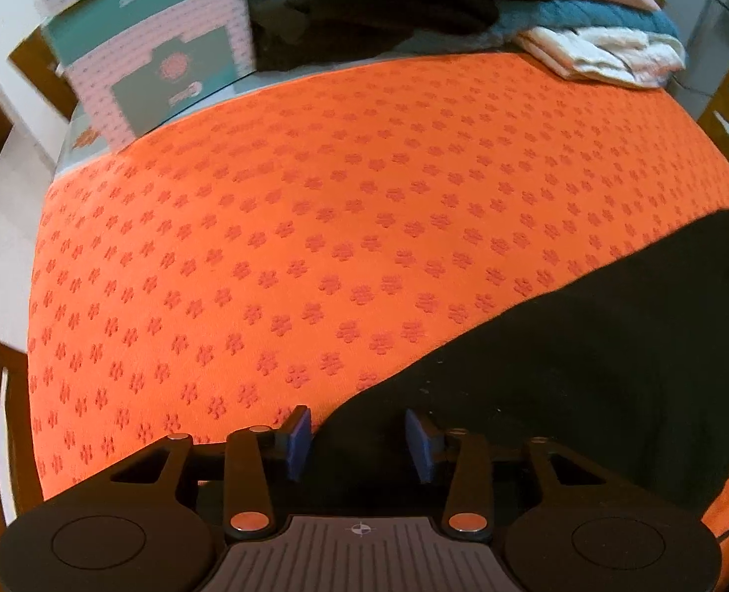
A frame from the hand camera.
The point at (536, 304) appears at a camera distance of 17 centimeters.
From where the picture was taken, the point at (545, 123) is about 27 centimeters away.
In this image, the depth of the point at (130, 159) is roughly 26 centimeters.
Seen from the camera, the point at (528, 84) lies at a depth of 30 centimeters.
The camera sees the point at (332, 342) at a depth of 19 centimeters.
